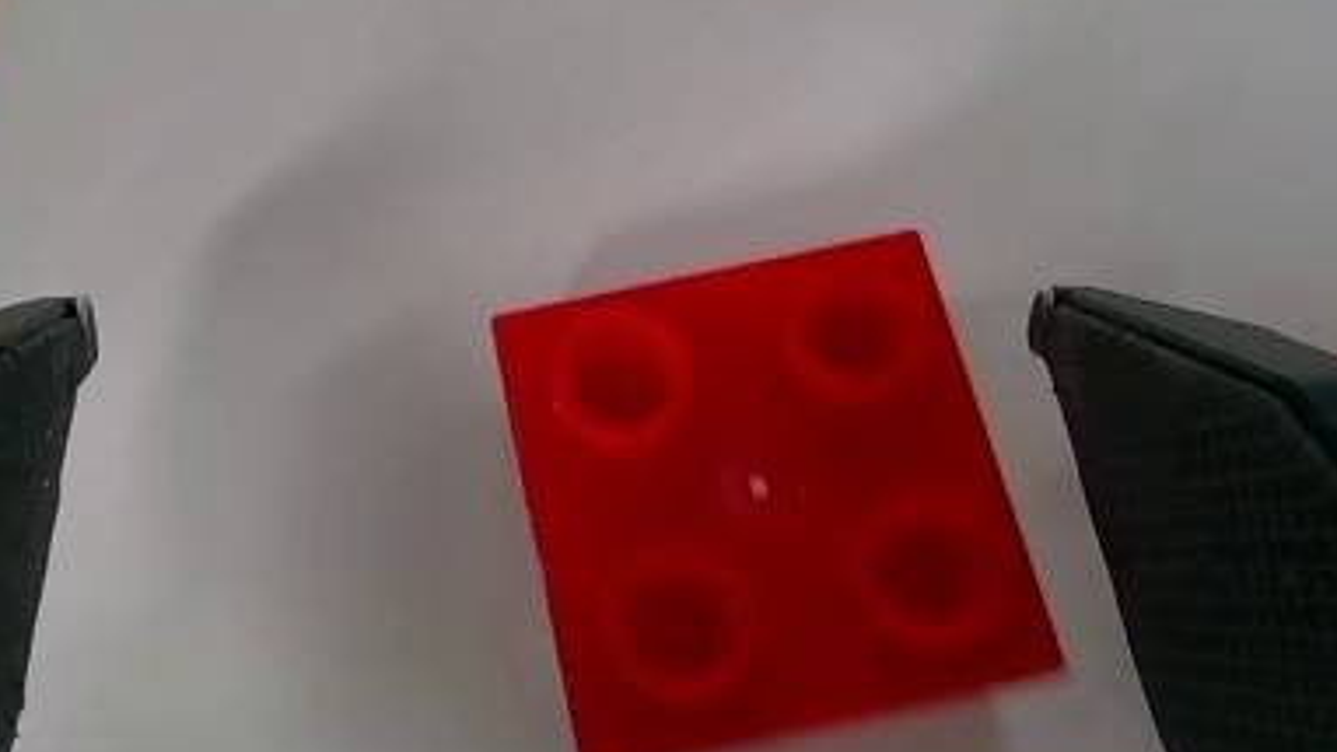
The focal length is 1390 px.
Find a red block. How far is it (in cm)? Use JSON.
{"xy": [778, 540], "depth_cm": 9.1}
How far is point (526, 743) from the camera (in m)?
0.103
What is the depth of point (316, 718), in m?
0.105
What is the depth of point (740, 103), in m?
0.127
